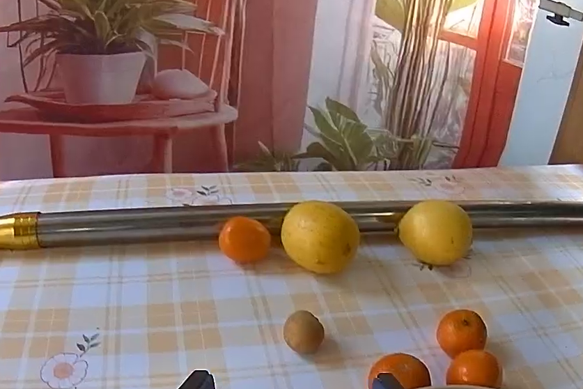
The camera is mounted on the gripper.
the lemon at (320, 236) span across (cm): 6
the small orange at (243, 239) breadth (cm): 4
